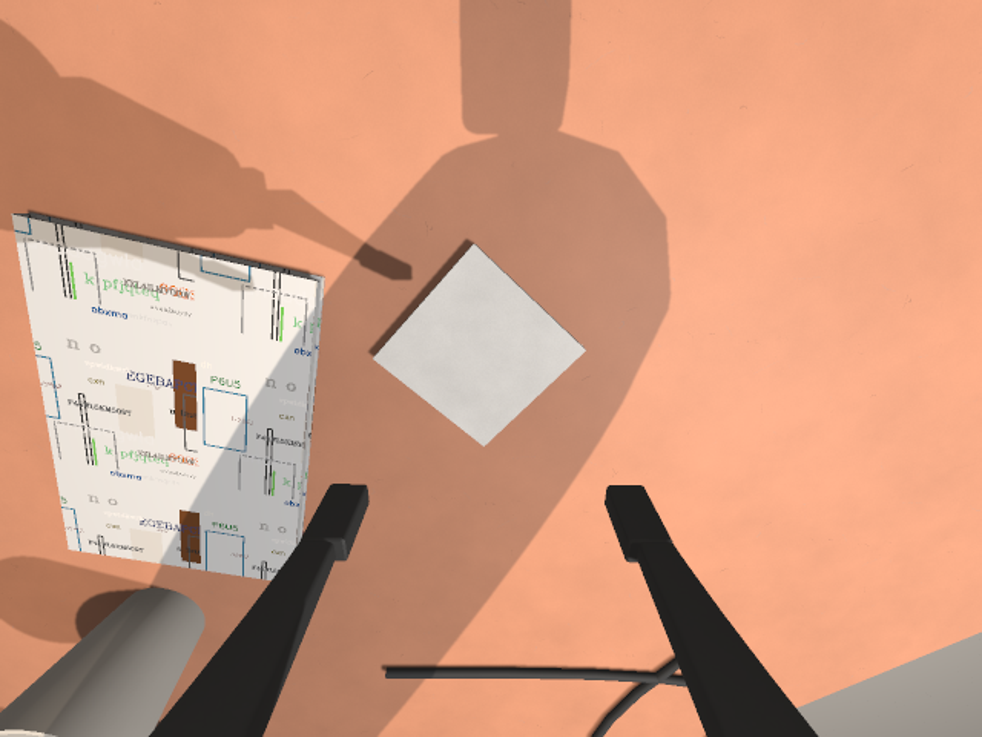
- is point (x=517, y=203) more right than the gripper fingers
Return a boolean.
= True
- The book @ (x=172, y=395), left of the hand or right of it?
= left
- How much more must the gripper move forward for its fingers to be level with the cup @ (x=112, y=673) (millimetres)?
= 61
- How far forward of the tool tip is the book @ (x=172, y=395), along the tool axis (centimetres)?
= 11.1
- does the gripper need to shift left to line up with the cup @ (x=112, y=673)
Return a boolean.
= True
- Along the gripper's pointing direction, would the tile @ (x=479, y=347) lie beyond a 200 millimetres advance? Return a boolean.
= False
